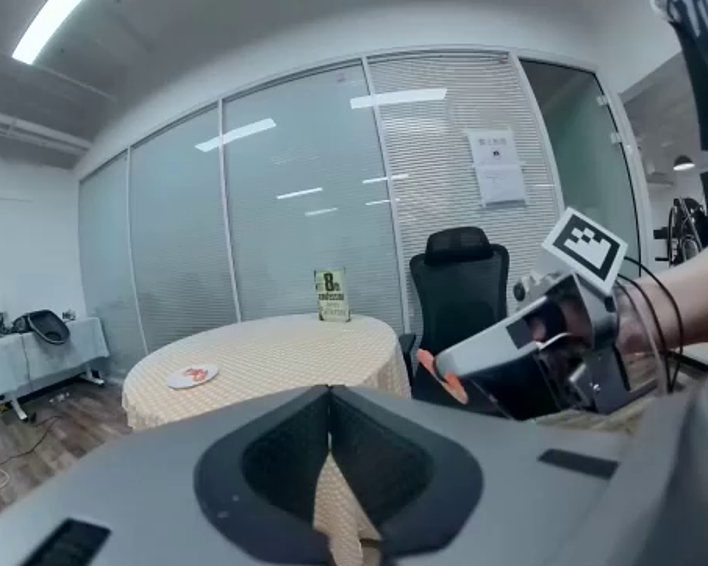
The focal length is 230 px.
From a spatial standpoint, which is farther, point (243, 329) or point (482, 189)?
point (482, 189)

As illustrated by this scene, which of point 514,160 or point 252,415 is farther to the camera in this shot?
point 514,160

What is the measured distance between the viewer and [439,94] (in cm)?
126.2

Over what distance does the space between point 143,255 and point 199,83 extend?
62.05 inches

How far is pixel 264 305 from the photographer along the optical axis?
1.48 metres

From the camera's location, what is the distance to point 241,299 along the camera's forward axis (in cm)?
149.0

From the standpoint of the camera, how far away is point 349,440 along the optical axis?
9.2 centimetres

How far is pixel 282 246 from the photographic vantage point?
1.43 meters

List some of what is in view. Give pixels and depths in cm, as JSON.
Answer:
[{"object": "upright sign card", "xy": [332, 294], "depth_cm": 108.6}]

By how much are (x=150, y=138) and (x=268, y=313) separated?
1932 millimetres

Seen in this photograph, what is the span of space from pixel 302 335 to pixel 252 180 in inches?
44.18

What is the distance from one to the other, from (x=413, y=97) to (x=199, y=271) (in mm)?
1904

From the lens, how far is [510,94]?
4.005ft

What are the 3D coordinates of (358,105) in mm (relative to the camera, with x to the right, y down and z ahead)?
(61, -1145, 1309)

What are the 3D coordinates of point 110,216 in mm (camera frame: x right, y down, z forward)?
(-2335, -631, 1522)

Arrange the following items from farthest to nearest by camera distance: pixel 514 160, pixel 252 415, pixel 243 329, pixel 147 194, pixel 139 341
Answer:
pixel 139 341 → pixel 147 194 → pixel 514 160 → pixel 243 329 → pixel 252 415

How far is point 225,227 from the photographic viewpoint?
4.739ft

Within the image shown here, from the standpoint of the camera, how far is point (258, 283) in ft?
4.83
